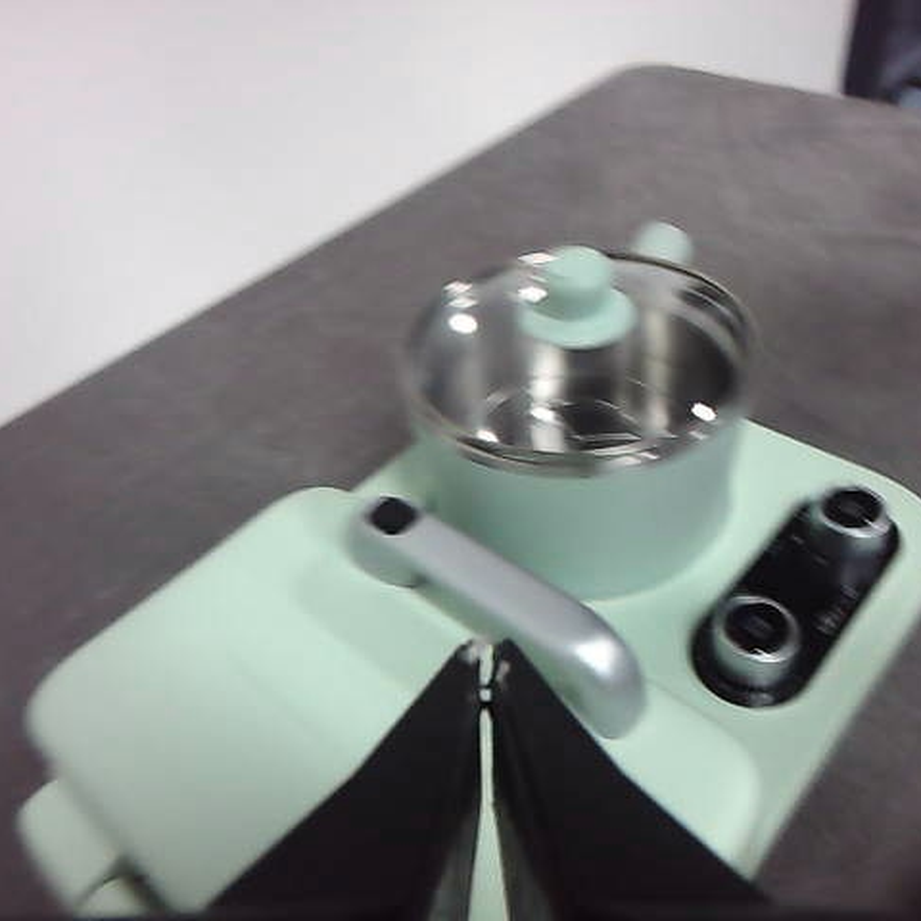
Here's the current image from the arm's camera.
What's the left-right separation from the fingertips to the lid? Answer: 0.065 m to the right
Tool tip moves 0.8 m along its heading. Still short of the lid afterwards? (yes/no) Answer: no
